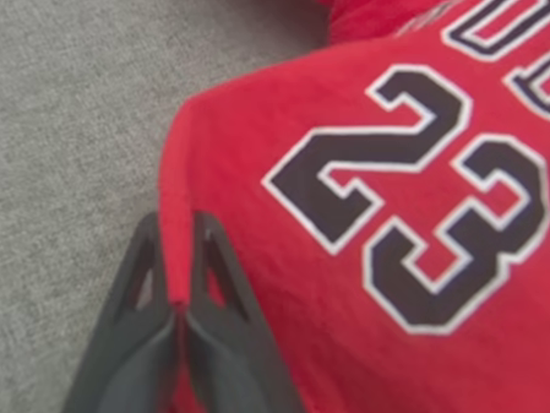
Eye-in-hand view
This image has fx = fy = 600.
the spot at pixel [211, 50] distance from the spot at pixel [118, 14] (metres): 0.028
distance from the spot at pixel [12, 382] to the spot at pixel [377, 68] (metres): 0.084
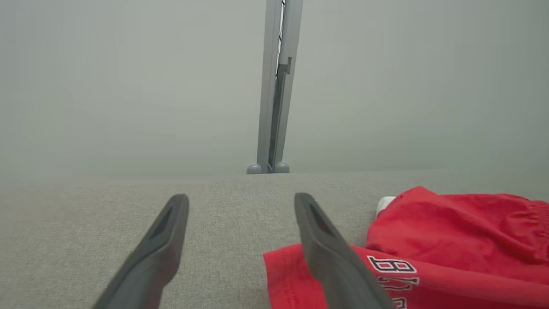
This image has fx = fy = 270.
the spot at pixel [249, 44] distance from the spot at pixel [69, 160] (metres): 0.516
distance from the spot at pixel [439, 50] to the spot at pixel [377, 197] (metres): 0.496
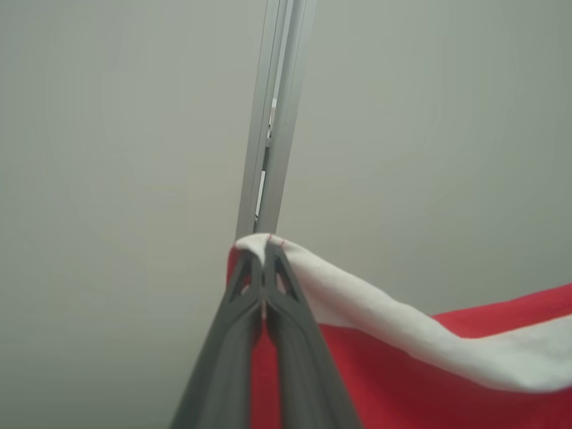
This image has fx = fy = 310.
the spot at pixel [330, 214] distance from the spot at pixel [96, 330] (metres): 0.477
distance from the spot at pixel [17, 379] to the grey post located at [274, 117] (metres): 0.642
